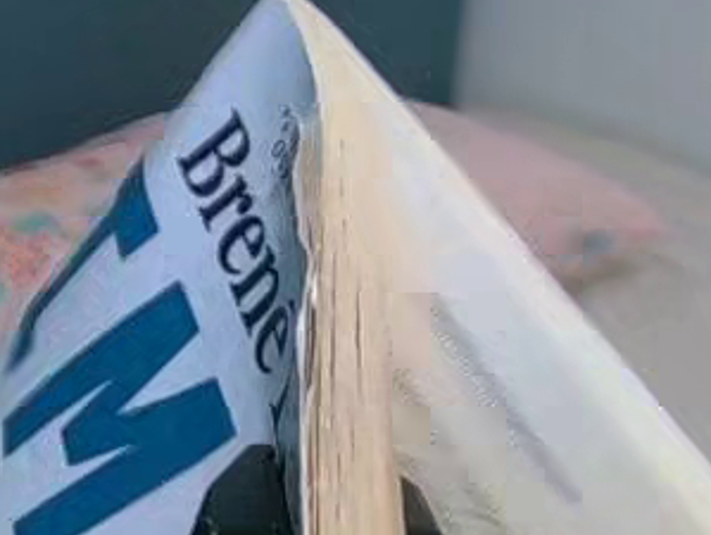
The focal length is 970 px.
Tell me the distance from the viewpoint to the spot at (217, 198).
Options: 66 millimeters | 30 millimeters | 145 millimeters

145 millimeters

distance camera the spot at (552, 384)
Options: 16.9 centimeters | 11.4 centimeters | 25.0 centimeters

11.4 centimeters

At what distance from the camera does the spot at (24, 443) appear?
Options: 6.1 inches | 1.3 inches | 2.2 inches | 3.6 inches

6.1 inches

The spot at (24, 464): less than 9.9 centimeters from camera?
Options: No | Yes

No

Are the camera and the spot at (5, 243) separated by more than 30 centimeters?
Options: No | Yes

Yes

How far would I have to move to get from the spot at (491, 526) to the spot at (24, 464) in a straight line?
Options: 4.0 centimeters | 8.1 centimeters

8.1 centimeters

